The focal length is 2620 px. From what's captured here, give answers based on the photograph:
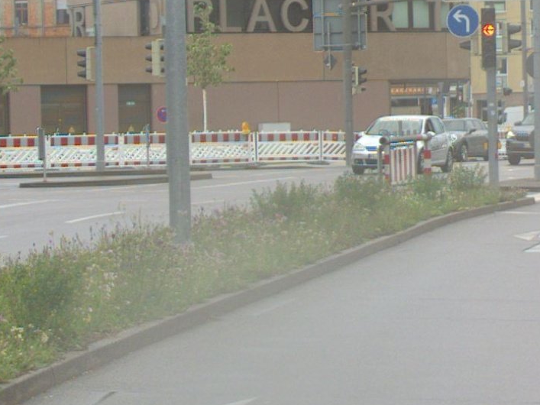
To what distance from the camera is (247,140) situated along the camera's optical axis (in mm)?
77744

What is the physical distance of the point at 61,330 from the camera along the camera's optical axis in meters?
15.9

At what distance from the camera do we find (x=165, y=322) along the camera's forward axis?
59.7ft

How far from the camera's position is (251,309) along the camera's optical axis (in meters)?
20.5

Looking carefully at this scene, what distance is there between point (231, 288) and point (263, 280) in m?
0.81

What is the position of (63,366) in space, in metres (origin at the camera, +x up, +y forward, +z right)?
(-0.92, 14.89, -1.17)

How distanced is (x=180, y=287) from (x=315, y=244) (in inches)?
246

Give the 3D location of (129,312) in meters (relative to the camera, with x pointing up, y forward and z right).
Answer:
(-0.75, 18.00, -0.96)

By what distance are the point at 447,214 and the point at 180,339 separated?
16472mm

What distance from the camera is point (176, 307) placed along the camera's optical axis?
18.8m

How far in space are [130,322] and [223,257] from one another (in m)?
5.29

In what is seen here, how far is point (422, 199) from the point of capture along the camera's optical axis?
35138 millimetres

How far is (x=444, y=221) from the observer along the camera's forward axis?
33438mm

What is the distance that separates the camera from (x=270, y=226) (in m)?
29.0

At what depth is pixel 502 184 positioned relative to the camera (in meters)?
40.9

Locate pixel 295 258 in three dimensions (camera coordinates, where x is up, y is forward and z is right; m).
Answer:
(-0.52, 24.42, 0.24)
